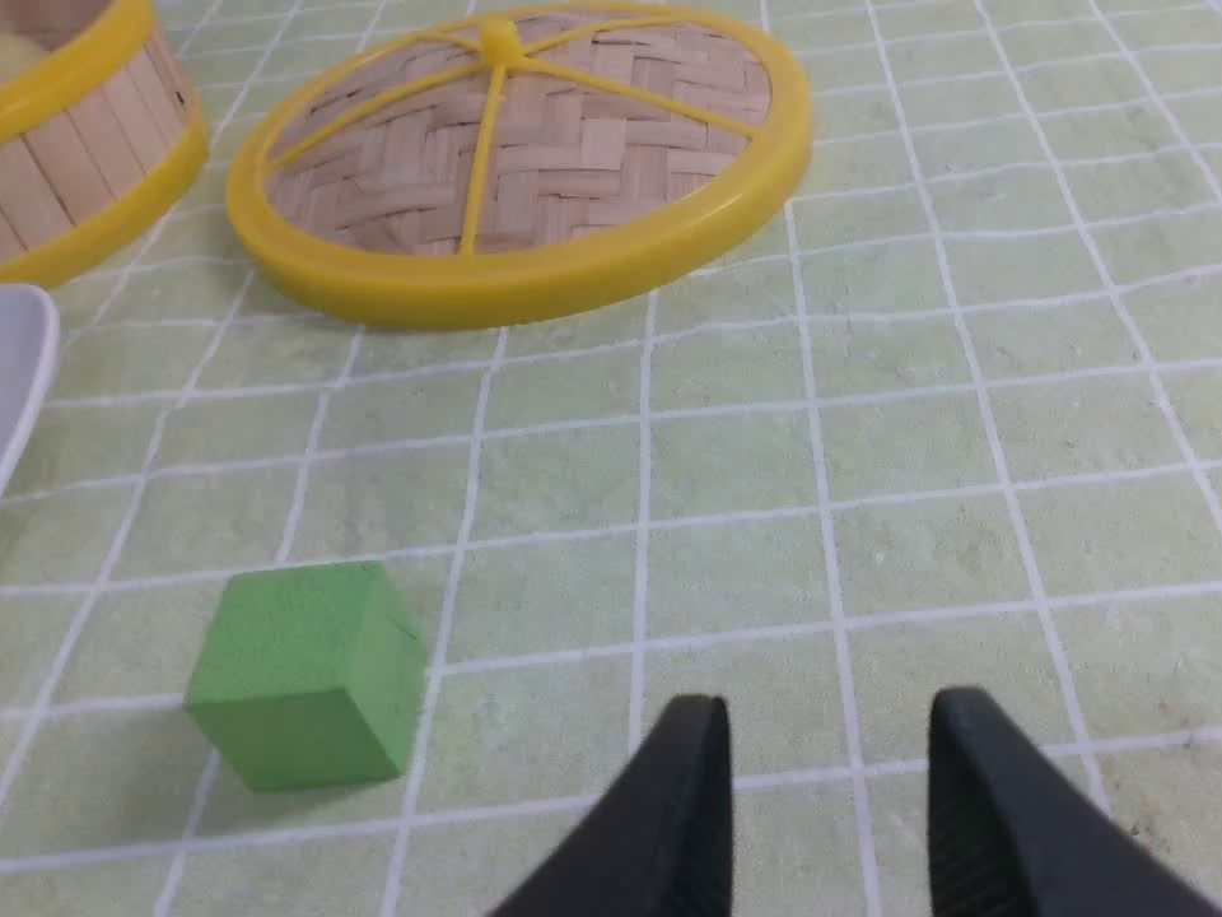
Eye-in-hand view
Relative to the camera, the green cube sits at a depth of 23.5 cm.
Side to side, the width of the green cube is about 5.2 cm.
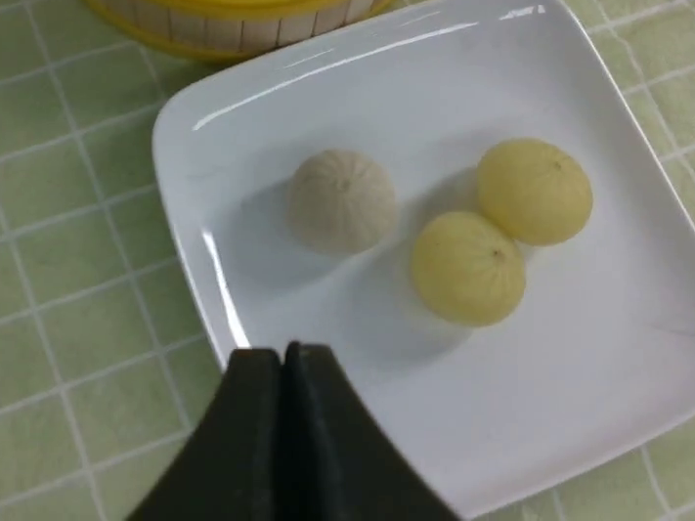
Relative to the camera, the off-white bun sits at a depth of 40.9 cm.
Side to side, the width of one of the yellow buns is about 5.5 cm.
